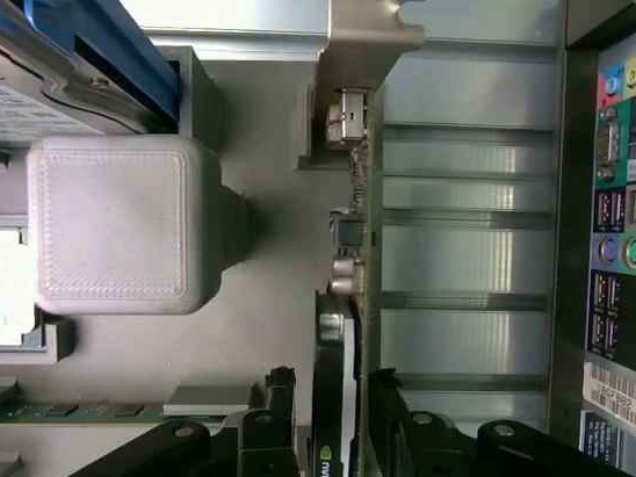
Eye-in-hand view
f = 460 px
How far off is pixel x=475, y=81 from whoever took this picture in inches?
8.6in

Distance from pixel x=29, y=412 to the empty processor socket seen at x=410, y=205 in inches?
not in frame

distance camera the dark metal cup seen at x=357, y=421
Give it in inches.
no dark metal cup in this image

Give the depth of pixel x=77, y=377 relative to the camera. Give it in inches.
8.2in

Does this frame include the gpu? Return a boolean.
true

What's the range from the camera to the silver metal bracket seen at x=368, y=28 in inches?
3.6in

